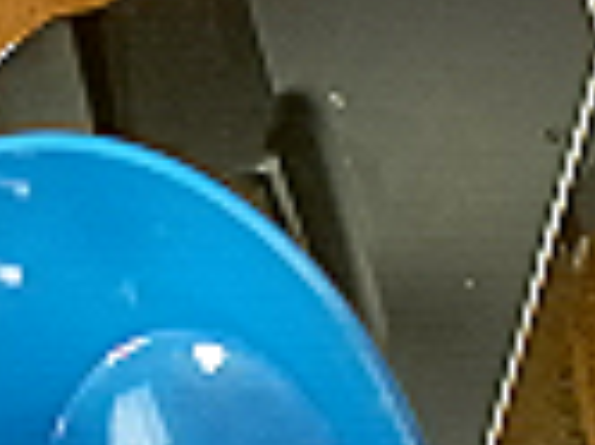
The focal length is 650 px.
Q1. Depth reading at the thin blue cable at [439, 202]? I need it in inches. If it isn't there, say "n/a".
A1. n/a

